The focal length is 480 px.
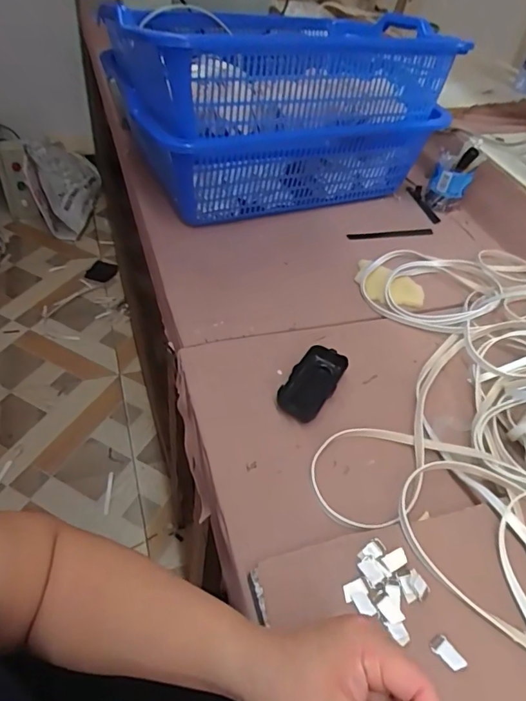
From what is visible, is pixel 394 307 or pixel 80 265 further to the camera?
pixel 80 265

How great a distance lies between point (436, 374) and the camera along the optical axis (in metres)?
0.622

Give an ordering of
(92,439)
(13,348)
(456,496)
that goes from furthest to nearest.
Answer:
(13,348) > (92,439) > (456,496)

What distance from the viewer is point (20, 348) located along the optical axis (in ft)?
4.677

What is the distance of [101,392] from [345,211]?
871 millimetres

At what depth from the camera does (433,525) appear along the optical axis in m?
0.465

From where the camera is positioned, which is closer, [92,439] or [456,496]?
[456,496]

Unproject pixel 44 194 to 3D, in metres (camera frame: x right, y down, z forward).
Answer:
(-0.792, -0.566, 1.749)

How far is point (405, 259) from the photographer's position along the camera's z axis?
0.788 m

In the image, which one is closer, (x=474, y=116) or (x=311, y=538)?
(x=311, y=538)

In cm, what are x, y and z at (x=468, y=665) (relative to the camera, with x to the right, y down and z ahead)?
(16.1, 24.8, 37.9)

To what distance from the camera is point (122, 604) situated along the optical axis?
330mm

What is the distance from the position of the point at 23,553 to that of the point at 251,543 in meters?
0.191

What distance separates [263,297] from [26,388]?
3.080 feet

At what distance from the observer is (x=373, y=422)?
22.37 inches

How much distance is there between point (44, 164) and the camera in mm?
1778

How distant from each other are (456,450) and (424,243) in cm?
45.6

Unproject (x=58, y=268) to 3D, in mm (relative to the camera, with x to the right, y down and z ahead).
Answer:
(-714, -285, 1691)

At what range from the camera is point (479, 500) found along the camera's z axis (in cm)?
48.6

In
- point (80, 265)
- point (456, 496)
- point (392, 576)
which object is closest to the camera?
point (392, 576)

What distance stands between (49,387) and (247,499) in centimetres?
104.9

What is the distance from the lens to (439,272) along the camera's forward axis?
77.1 cm

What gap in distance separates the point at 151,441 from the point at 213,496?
0.806 meters
